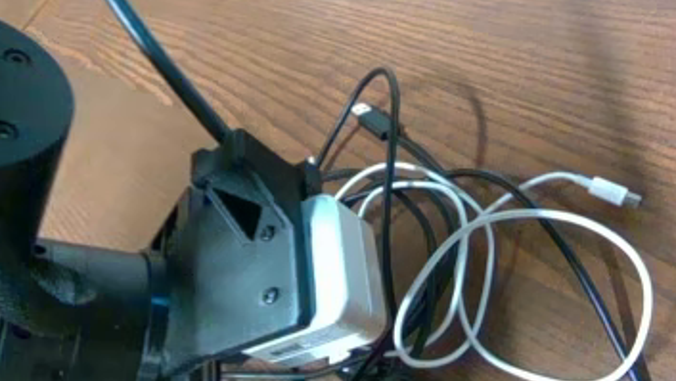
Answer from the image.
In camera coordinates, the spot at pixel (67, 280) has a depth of 19.6 cm.
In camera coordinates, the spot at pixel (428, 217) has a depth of 35.6 cm.
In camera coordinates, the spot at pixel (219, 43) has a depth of 57.6 cm.
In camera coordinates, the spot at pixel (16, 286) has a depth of 16.5 cm.
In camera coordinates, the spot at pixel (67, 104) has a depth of 15.9 cm.
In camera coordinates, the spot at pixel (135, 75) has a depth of 63.1 cm.
